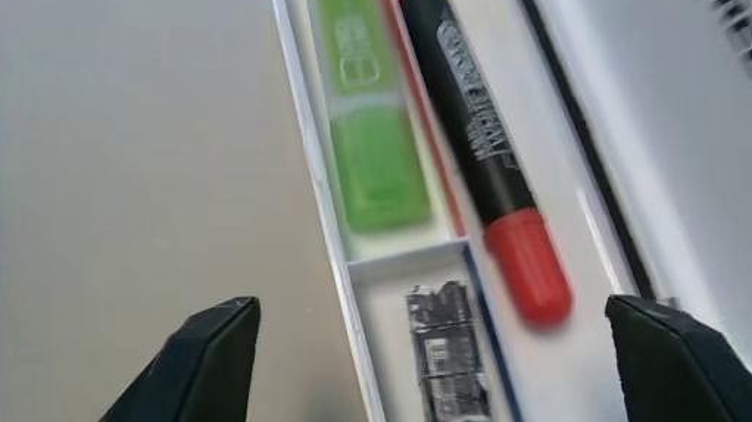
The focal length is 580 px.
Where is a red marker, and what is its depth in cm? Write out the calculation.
Pixel: (517, 233)
Edge pixels: (458, 161), (509, 142)
Apparent size = √((509 − 458)² + (161 − 142)²) = 54 px
True size ≈ 1.6 cm
Distance from the camera = focal length × true size ÷ apparent size = 580 × 1.6 ÷ 54 = 17.2 cm
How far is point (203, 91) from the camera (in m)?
0.196
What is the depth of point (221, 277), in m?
0.173
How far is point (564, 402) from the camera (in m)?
0.158
